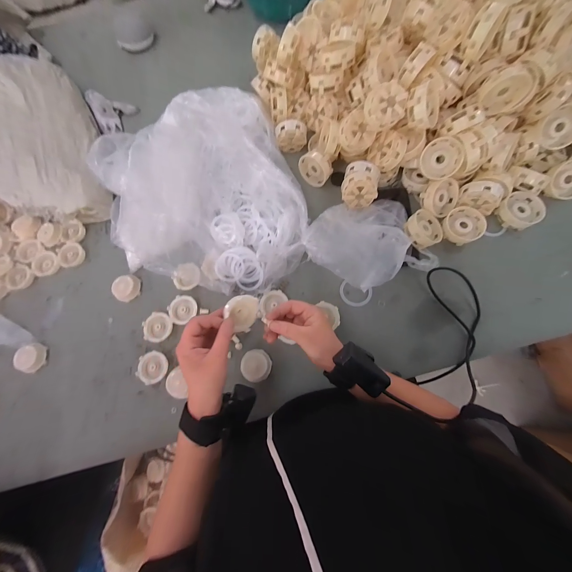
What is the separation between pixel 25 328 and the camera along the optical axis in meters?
0.493

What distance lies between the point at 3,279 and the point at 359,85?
82.6cm

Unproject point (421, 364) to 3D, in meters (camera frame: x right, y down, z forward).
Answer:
(0.235, 0.136, 0.431)

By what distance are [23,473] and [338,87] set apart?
0.907 m

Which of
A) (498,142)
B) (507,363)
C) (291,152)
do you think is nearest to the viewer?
(498,142)

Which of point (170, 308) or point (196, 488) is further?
point (170, 308)

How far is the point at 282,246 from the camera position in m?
0.473

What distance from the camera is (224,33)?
693 mm

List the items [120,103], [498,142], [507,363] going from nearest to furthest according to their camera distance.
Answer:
[498,142] < [120,103] < [507,363]

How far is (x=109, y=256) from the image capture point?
1.742 ft

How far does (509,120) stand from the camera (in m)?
0.433

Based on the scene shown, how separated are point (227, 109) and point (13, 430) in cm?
73.7

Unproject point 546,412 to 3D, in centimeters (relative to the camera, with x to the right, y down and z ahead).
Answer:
(109.6, 53.1, 104.6)

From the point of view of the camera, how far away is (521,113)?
44.3 centimetres

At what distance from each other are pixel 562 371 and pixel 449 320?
37.68 inches

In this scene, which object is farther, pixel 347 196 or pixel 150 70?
pixel 150 70

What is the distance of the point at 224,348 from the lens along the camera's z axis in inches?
12.42

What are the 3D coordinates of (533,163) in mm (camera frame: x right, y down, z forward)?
(476, -235, 478)

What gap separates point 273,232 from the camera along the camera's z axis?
1.546 feet

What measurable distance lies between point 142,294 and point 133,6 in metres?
0.840

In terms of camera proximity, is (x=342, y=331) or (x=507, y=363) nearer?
(x=342, y=331)

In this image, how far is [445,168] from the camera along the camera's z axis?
45.3 centimetres

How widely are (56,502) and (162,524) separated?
515 millimetres
